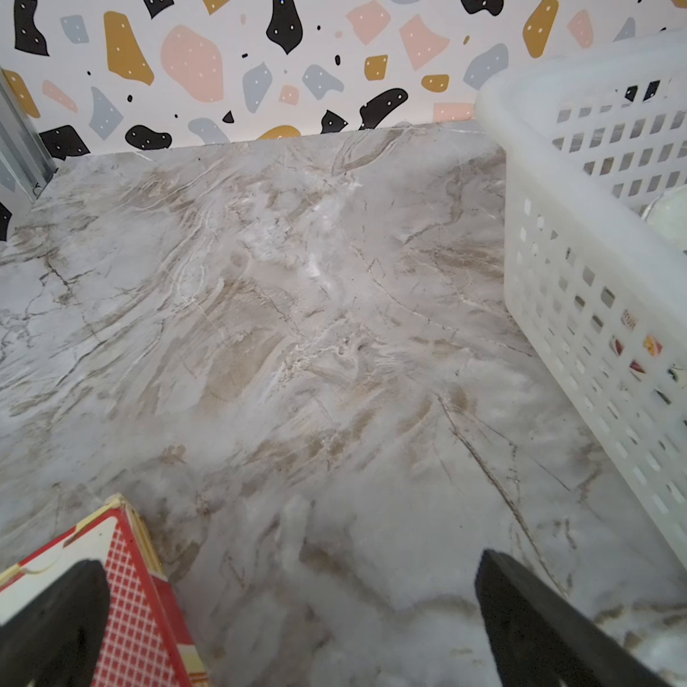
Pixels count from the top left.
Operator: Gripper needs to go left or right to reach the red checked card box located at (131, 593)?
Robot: Left.
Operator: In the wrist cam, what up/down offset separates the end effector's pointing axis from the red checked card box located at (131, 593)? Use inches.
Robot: Down by 1.9 inches.
